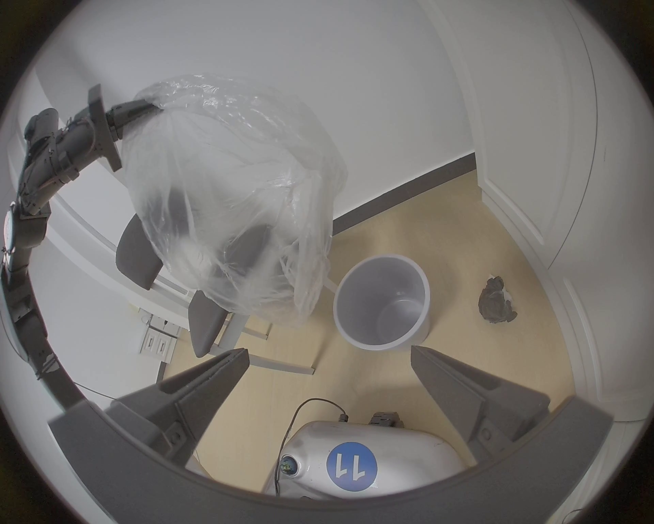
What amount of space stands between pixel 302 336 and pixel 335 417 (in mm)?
359

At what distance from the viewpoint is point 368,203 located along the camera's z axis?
834 mm

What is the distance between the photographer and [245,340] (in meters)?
0.98

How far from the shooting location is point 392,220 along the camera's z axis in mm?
795

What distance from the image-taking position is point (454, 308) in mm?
456

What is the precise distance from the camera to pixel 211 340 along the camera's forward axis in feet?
1.14

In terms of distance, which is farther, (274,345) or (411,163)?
(274,345)

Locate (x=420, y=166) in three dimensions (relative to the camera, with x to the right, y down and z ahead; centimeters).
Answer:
(41.8, -42.8, 66.6)

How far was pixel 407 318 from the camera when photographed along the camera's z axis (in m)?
0.53

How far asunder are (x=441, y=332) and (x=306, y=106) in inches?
34.28

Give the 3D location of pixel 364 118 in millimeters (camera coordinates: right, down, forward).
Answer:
(142, -535, 532)

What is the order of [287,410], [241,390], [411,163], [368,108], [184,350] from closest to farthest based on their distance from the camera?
[368,108] → [287,410] → [411,163] → [241,390] → [184,350]

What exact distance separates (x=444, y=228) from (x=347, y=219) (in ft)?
1.55

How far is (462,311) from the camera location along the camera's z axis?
1.430 ft

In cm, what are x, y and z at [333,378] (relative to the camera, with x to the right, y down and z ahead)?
(2.6, 41.1, 56.3)

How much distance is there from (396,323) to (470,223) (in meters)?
0.47

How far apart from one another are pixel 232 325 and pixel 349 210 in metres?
0.73

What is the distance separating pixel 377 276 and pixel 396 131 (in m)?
0.57

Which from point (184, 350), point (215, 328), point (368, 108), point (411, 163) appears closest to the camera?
point (215, 328)

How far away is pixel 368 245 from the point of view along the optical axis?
2.636ft

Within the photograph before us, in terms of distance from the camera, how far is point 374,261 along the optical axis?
44.3cm

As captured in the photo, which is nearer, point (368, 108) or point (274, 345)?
point (368, 108)

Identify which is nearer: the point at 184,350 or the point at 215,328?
the point at 215,328
